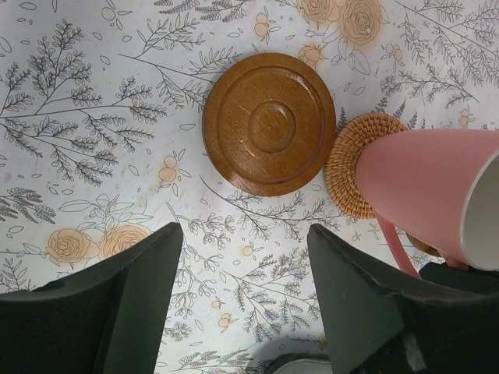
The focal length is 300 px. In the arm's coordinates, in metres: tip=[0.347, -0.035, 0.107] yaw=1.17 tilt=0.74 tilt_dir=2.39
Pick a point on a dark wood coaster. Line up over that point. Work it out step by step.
Dark wood coaster: pixel (269, 118)
Where the gripper would land: (208, 192)
Offset right in the picture ≈ 0.048 m
Offset up in the picture ≈ 0.057 m
Picture right, in the arm's axes = (cos(yaw), sin(yaw)) = (cos(1.17), sin(1.17)) = (0.390, 0.921)
Picture up, in the arm's axes = (-sin(yaw), cos(yaw)) = (-0.921, 0.390)
Move = offset right * picture right + offset up * picture up = 0.048 * (0.390, 0.921) + 0.057 * (-0.921, 0.390) = (-0.034, 0.066) m
New position = tip + move = (0.347, -0.035) + (-0.034, 0.066) = (0.313, 0.031) m
Distance to move = sqrt((-0.034)^2 + 0.066^2) = 0.074 m
Lined up before moving (within 0.02 m)? 0.074 >= 0.02, so no
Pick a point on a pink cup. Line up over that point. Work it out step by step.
Pink cup: pixel (429, 182)
Where the gripper would land: (208, 192)
Offset right in the picture ≈ 0.113 m
Offset up in the picture ≈ 0.018 m
Picture right, in the arm's axes = (cos(yaw), sin(yaw)) = (cos(1.17), sin(1.17)) = (0.390, 0.921)
Picture up, in the arm's axes = (-sin(yaw), cos(yaw)) = (-0.921, 0.390)
Move = offset right * picture right + offset up * picture up = 0.113 * (0.390, 0.921) + 0.018 * (-0.921, 0.390) = (0.027, 0.111) m
New position = tip + move = (0.347, -0.035) + (0.027, 0.111) = (0.374, 0.076) m
Distance to move = sqrt(0.027^2 + 0.111^2) = 0.114 m
Lined up before moving (within 0.02 m)? 0.114 >= 0.02, so no
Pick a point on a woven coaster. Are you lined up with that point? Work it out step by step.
Woven coaster: pixel (364, 128)
Where the gripper would land: (208, 192)
Offset right in the picture ≈ 0.136 m
Offset up in the picture ≈ 0.050 m
Picture right, in the arm's axes = (cos(yaw), sin(yaw)) = (cos(1.17), sin(1.17)) = (0.390, 0.921)
Picture up, in the arm's axes = (-sin(yaw), cos(yaw)) = (-0.921, 0.390)
Move = offset right * picture right + offset up * picture up = 0.136 * (0.390, 0.921) + 0.050 * (-0.921, 0.390) = (0.007, 0.145) m
New position = tip + move = (0.347, -0.035) + (0.007, 0.145) = (0.354, 0.110) m
Distance to move = sqrt(0.007^2 + 0.145^2) = 0.145 m
Lined up (within 0.02 m)? 0.145 >= 0.02, so no
